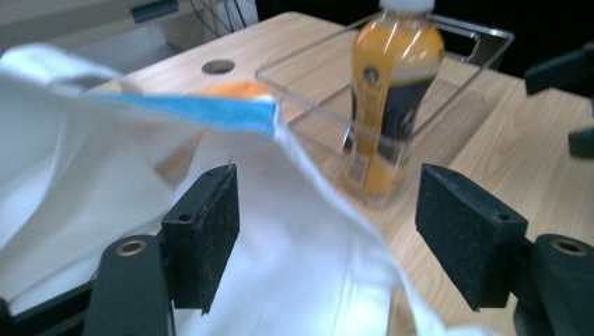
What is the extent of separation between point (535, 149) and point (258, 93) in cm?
29.4

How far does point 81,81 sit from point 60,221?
4.41 inches

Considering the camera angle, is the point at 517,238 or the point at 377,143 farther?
the point at 377,143

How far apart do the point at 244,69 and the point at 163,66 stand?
0.128 meters

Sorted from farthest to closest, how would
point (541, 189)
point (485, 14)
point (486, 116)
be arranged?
1. point (485, 14)
2. point (486, 116)
3. point (541, 189)

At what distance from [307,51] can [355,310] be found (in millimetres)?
407

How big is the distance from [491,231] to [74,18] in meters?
1.506

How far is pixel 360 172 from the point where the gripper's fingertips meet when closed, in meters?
0.149

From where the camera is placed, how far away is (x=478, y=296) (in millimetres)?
73

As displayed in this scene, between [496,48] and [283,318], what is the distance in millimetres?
378

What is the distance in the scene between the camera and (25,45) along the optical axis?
3.531 ft

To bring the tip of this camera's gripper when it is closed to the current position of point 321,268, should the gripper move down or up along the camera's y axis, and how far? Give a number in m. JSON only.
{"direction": "down", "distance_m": 0.062}

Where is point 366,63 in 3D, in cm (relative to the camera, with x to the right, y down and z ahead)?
(4.4, -6.7, 19.3)

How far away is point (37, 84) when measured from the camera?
0.462ft

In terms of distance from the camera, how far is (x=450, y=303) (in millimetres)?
209

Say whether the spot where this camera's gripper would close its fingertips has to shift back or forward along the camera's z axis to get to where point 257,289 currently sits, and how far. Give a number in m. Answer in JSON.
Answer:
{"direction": "forward", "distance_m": 0.068}

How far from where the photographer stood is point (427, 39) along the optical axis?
0.181 m

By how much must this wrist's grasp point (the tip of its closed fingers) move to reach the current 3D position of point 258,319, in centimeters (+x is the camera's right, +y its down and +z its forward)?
(-3.2, 8.1, 6.3)

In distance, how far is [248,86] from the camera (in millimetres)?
253

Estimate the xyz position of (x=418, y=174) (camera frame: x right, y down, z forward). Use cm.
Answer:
(11.7, 0.6, 29.5)

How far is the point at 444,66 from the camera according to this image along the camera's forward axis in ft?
1.449

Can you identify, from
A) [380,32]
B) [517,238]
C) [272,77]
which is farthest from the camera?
[272,77]

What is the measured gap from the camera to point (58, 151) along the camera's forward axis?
207 millimetres

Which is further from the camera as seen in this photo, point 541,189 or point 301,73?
point 301,73

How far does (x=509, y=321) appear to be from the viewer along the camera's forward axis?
0.199 m

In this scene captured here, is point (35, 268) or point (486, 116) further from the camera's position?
point (486, 116)

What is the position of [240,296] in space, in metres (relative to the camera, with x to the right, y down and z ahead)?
(-0.033, 0.074, 0.176)
